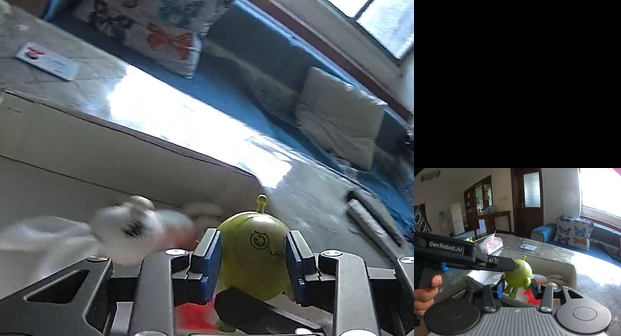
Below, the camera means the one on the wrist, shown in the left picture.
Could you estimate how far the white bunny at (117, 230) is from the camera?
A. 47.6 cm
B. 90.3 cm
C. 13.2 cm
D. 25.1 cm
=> D
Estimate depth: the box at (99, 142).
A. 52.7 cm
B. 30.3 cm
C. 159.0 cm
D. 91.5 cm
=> B
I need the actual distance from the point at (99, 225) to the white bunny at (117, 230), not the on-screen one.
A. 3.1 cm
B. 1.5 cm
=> B
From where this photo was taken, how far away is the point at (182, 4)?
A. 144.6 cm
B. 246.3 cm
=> A
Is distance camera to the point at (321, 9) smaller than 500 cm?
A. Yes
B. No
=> A
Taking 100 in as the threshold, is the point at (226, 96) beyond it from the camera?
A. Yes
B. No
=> B
